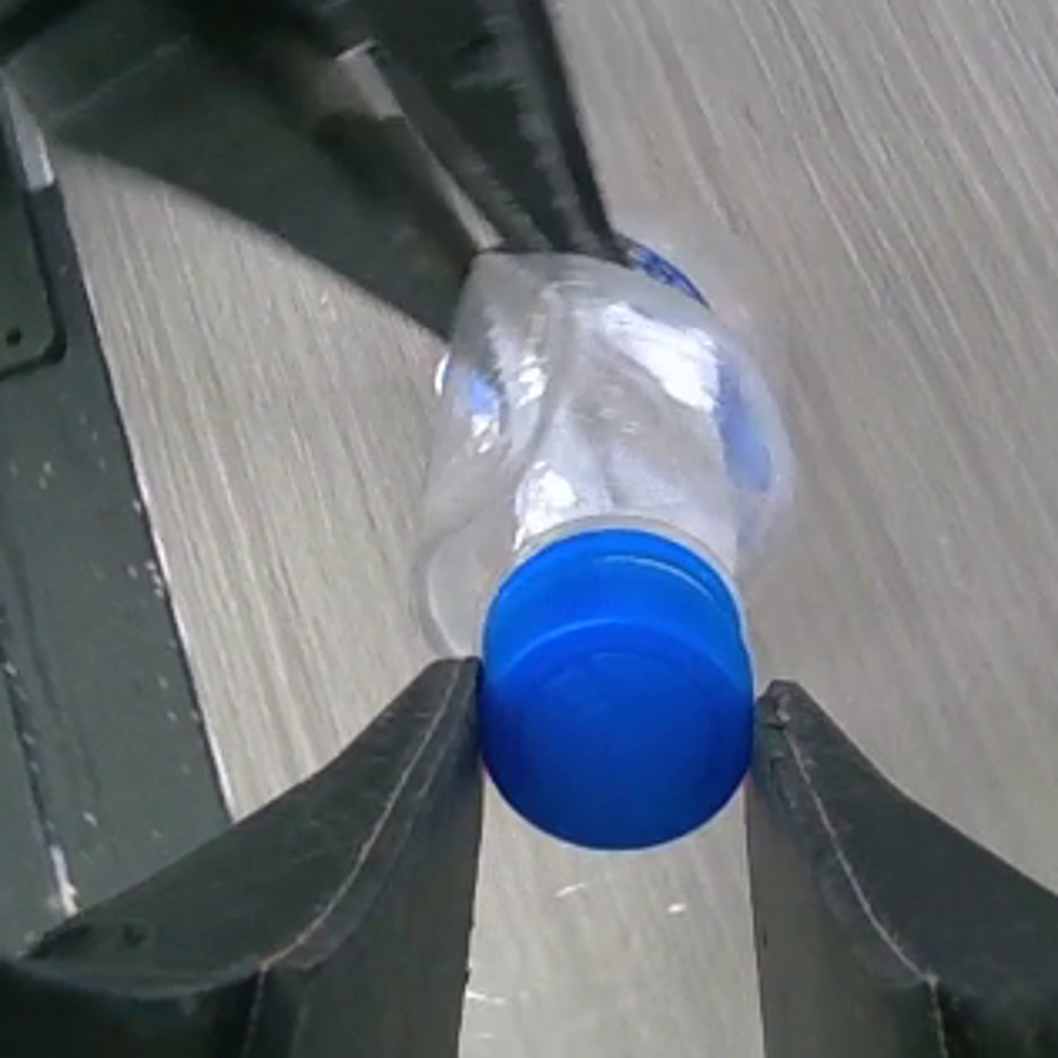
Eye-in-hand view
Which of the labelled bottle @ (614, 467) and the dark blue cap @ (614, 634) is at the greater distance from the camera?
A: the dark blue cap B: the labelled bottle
B: the labelled bottle
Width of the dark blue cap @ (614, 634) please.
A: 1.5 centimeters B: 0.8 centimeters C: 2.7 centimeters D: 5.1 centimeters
C: 2.7 centimeters
